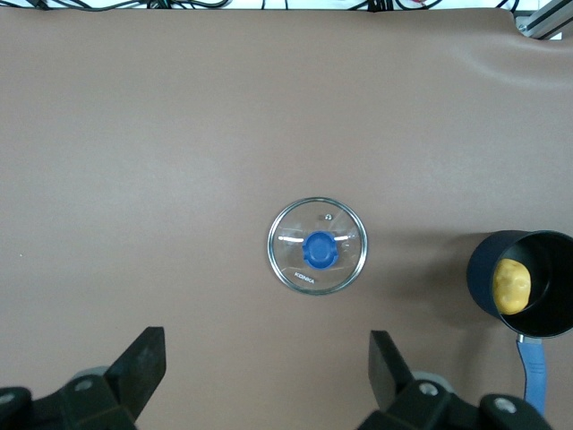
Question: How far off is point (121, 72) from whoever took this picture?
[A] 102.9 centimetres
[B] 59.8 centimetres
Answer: B

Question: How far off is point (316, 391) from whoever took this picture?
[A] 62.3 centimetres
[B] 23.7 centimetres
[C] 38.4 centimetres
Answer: A

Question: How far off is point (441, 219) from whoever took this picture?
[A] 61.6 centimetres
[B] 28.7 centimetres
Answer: A

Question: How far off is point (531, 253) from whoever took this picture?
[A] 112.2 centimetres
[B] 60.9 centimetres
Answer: B

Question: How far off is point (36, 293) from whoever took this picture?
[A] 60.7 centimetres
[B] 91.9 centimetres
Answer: A

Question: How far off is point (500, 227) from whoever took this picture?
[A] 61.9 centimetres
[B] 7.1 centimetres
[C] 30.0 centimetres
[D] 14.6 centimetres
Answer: A

